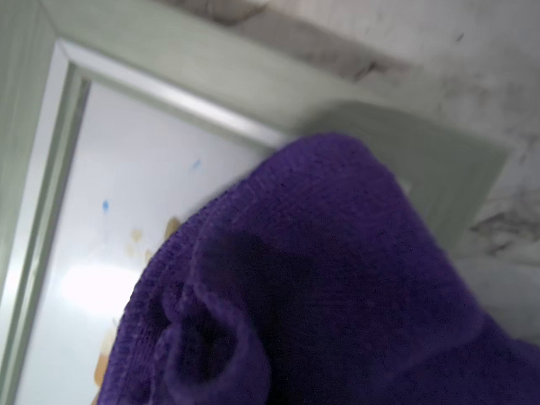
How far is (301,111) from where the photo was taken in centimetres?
8.5

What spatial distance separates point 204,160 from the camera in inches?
3.55

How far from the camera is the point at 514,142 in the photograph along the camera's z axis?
9.3cm

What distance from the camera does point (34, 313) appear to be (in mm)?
99

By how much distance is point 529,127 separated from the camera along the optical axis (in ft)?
0.30

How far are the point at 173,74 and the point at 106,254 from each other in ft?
0.20

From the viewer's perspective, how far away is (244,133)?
0.285 feet

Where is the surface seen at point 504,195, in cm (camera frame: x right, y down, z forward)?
(7.1, -0.2, 9.5)

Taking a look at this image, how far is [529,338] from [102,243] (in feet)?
0.48

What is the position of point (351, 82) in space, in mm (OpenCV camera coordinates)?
(24, -34, 89)

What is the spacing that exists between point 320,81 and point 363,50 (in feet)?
0.05

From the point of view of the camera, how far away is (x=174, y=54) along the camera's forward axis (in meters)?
0.08

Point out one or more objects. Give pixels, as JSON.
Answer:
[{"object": "cloth", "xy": [325, 287]}]

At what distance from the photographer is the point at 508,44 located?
0.291 feet

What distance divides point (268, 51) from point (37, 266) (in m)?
0.10
